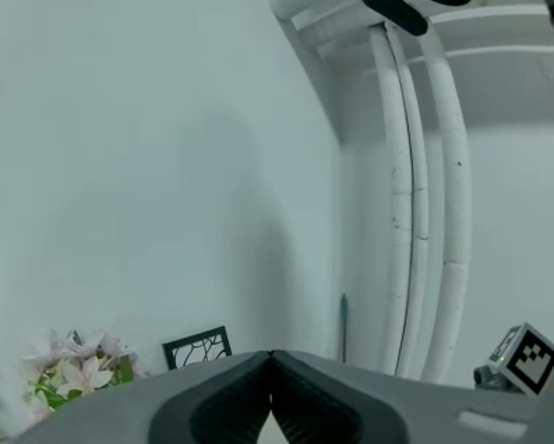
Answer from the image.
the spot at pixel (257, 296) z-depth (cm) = 54.9
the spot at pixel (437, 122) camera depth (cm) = 76.0
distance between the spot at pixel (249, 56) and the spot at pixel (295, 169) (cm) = 39.0
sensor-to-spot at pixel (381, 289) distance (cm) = 89.2
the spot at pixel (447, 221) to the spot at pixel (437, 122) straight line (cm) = 49.3
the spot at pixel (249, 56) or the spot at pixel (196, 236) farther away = spot at pixel (249, 56)
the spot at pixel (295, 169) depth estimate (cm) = 71.4
